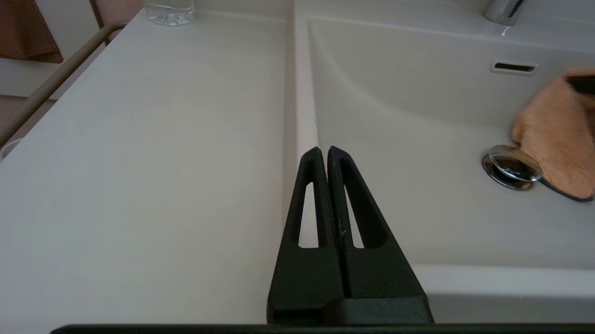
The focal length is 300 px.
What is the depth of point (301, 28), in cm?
32.8
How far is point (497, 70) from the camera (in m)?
0.407
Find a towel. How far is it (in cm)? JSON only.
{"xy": [555, 139], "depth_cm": 39.3}
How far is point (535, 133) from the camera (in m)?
0.409
